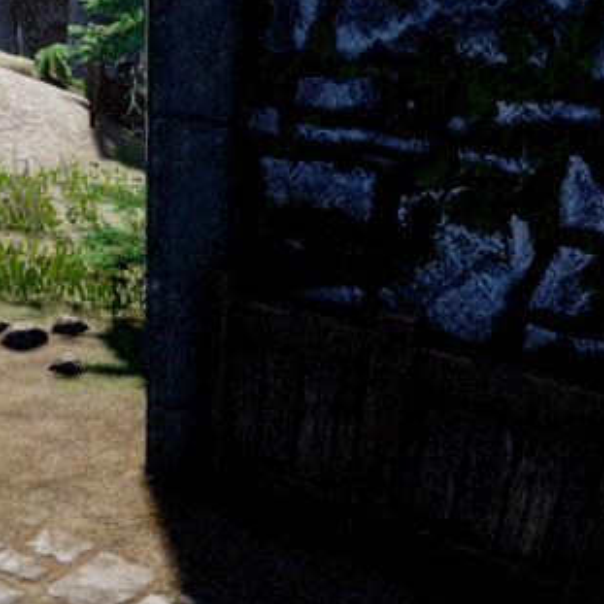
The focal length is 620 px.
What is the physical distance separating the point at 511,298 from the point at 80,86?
33282mm

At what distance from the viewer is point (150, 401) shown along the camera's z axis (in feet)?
10.5

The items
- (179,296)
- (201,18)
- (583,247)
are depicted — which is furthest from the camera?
(179,296)

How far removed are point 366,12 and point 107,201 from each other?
12.9 feet

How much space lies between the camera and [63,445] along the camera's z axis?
3578 mm

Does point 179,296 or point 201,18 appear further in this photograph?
point 179,296

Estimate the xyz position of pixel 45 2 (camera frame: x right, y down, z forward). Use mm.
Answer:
(-18372, -21294, 51975)

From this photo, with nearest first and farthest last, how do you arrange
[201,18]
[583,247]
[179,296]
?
1. [583,247]
2. [201,18]
3. [179,296]

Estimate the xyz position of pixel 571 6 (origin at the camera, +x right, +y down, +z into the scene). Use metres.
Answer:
(0.92, -0.97, 2.17)

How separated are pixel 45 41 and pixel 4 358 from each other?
54803mm

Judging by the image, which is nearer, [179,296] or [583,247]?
[583,247]

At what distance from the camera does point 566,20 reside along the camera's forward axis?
218cm

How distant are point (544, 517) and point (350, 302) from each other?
48.7 inches

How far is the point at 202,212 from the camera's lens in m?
2.95

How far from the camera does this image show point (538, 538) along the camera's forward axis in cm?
239

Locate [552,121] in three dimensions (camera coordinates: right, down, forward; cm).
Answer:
(90, -62, 224)

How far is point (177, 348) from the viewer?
3.08 meters

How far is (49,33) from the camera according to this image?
2078 inches

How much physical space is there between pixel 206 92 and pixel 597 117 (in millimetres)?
1573

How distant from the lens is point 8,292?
647 centimetres

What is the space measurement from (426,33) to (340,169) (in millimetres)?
595

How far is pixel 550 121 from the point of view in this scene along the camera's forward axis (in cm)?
225
